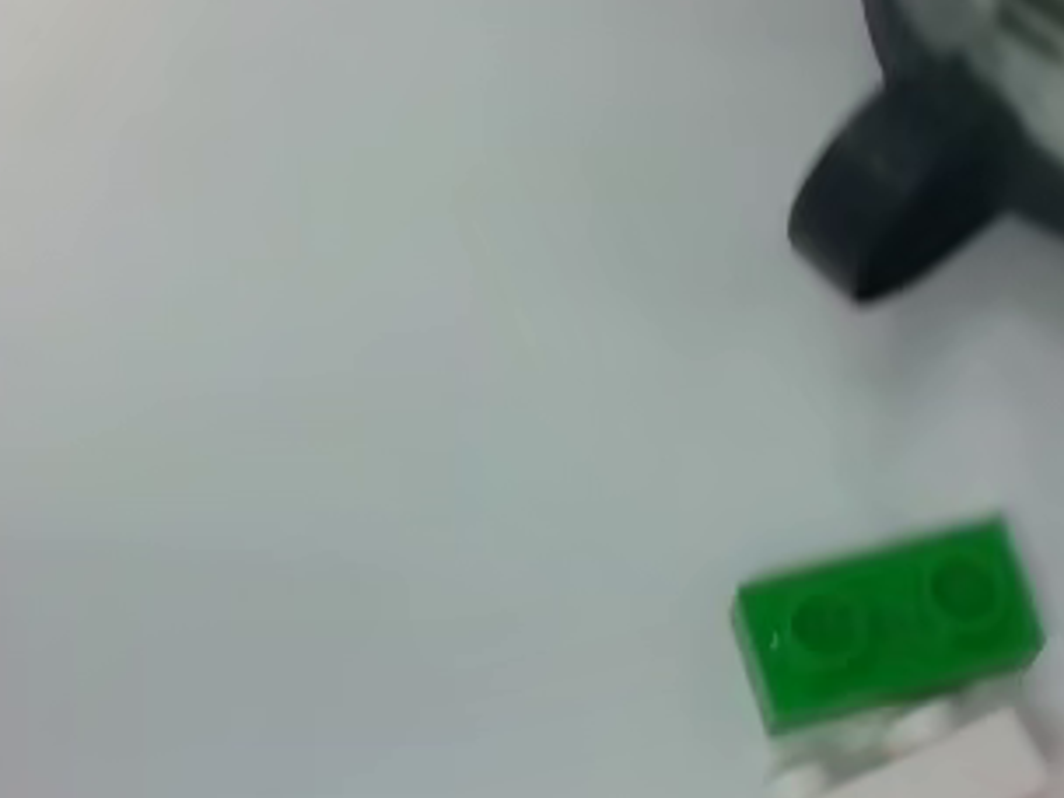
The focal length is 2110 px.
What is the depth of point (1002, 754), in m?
0.23
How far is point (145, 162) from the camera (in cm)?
27.0
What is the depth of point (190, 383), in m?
0.26
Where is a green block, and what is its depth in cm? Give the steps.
Pixel: (901, 624)
Opposite edges: (748, 662), (1026, 590)
Span in the image = sqrt((1026 - 748)^2 + (662 - 590)^2) = 287 px
Physical span: about 3.3 cm
Depth = focal length * physical span / span in the image = 2110 * 3.3 / 287 = 24.3 cm
